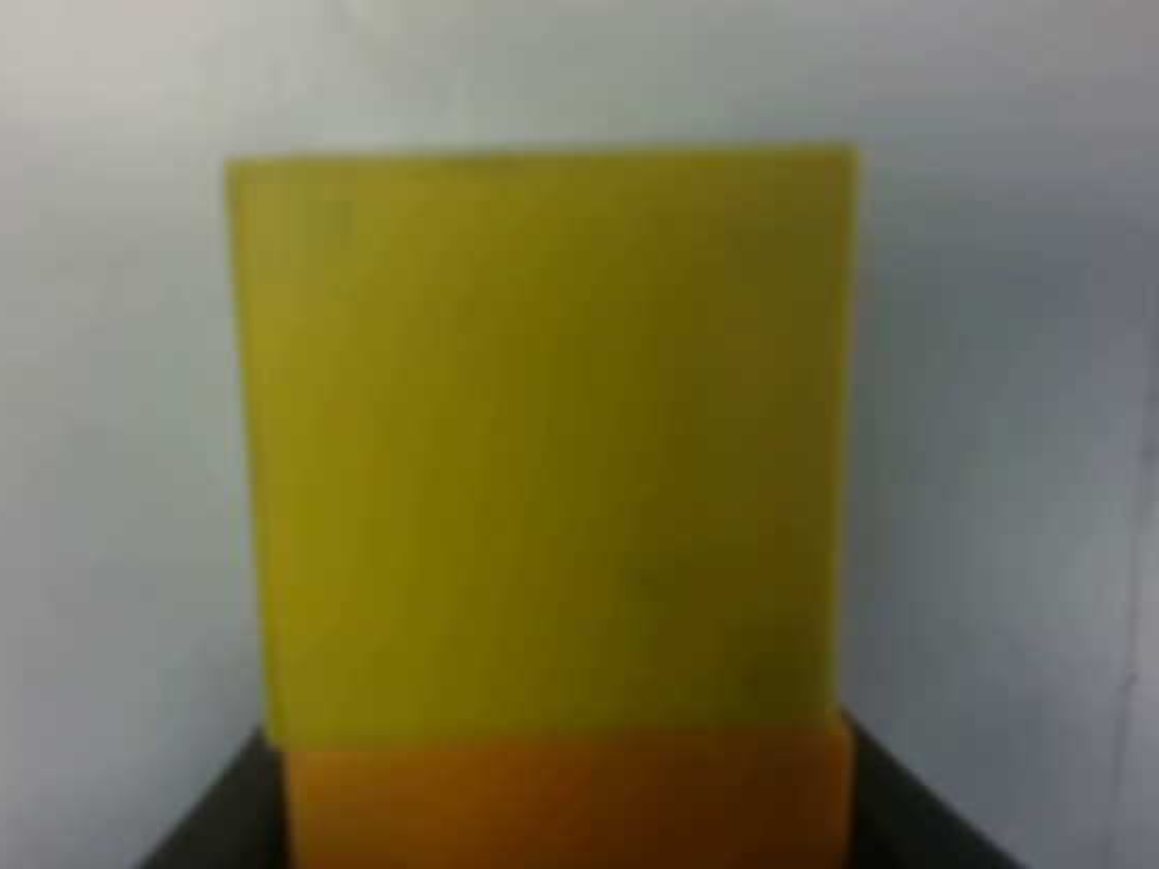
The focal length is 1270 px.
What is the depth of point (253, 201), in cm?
8.4
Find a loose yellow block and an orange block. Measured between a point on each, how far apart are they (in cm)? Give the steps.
Loose yellow block: pixel (543, 441), depth ≈ 9.0 cm
Orange block: pixel (564, 838), depth ≈ 9.6 cm
Offset across the image ≈ 3.0 cm
Depth offset = 9.6 − 9.0 = 0.6 cm
Straight-line distance = √(offset across the image² + depth offset²) = √(3.0² + 0.6²) = 3.1 cm
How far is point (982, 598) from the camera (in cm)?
13.1
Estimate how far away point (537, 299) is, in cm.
8.7
